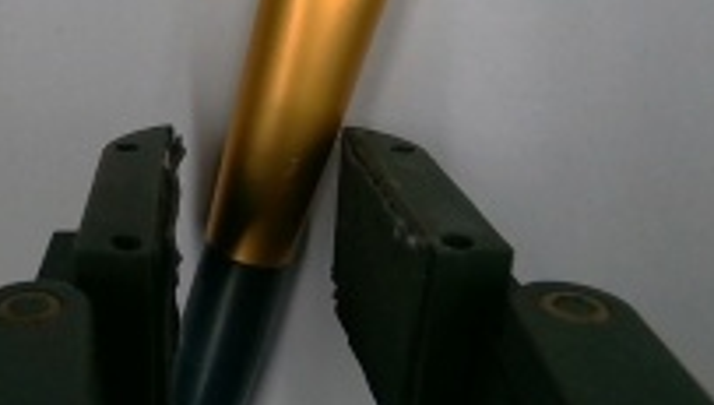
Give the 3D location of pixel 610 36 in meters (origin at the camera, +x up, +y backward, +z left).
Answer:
(0.021, -0.103, -0.031)

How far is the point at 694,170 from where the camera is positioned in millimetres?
109

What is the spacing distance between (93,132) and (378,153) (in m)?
0.041

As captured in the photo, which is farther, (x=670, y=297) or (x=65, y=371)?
(x=670, y=297)

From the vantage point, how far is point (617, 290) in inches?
4.51

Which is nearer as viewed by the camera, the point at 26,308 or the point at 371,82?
the point at 26,308

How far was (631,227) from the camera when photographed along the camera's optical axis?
11.2cm

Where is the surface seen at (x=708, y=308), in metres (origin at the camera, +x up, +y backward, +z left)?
(-0.014, -0.116, -0.047)

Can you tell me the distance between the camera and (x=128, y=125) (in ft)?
0.342

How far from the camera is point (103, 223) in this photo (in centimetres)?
7.4

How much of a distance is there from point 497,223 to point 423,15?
0.031 m

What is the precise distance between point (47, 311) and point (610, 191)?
76 millimetres

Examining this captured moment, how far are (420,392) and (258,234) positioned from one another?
29 mm

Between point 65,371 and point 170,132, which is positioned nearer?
point 65,371

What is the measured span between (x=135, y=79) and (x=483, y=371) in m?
0.059

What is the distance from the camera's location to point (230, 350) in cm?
10.8

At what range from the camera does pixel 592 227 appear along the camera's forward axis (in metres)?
0.111

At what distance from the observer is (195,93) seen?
10.4 cm

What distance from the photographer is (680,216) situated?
11.1 cm

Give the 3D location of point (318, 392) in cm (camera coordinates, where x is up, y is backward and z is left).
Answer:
(-2.9, -11.9, 0.6)

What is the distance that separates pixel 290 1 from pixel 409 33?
17mm
